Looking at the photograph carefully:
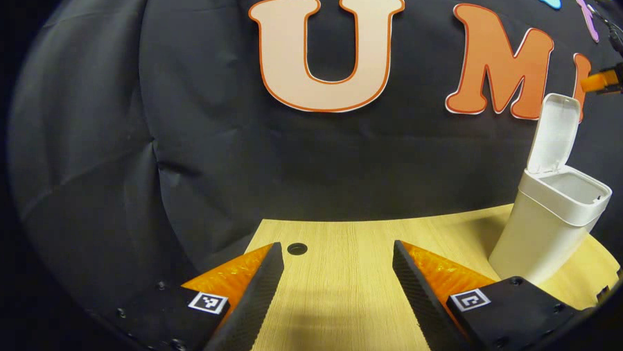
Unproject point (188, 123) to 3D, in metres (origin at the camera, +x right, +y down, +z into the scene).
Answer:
(-0.277, -0.121, 0.425)

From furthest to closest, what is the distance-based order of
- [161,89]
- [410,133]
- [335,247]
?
1. [335,247]
2. [410,133]
3. [161,89]

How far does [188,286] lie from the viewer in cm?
9.1

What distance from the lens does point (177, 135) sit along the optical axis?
1.372ft

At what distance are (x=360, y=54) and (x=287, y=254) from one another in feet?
1.909

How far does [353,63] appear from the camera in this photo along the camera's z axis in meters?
0.387

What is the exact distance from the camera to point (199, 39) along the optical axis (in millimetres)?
347

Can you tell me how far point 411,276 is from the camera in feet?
0.345

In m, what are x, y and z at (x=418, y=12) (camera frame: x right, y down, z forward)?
(0.211, -0.373, 0.292)

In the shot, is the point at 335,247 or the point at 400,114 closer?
the point at 400,114

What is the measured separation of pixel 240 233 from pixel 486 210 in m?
0.825

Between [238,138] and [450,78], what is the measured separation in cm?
52.4

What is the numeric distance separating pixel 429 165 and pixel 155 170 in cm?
66.2

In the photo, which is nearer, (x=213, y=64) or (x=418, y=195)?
(x=213, y=64)

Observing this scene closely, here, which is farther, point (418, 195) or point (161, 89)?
point (418, 195)

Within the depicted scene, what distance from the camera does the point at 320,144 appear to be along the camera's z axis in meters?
0.509

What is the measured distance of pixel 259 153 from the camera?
0.544 m

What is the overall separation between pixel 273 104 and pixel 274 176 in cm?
21.5

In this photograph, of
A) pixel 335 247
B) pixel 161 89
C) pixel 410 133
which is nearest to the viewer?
pixel 161 89

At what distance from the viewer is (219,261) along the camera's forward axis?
0.608 m

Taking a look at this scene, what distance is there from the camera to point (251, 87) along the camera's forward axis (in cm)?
45.6

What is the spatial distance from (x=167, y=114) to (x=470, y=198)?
0.851 metres

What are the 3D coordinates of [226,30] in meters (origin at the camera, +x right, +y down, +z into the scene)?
(-0.208, -0.362, 0.378)
